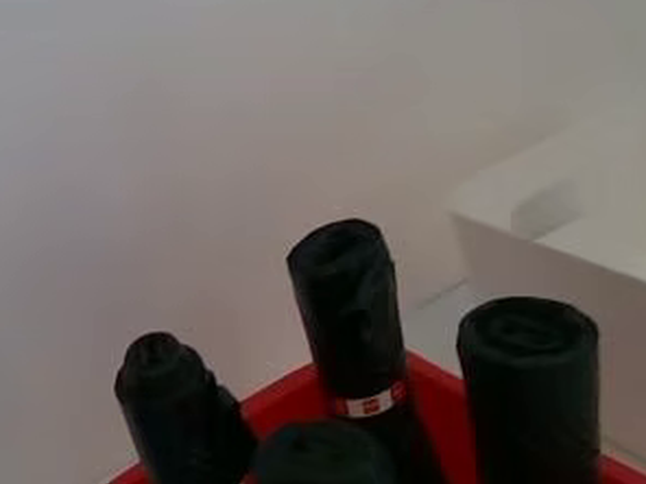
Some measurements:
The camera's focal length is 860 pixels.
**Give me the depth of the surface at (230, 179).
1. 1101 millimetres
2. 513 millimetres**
2. 513 millimetres

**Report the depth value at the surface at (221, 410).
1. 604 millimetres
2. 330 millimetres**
2. 330 millimetres

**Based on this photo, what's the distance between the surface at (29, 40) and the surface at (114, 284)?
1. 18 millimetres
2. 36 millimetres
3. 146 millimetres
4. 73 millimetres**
3. 146 millimetres

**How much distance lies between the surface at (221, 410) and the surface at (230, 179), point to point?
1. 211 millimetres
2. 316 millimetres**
1. 211 millimetres

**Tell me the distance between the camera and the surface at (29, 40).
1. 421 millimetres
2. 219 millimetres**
1. 421 millimetres

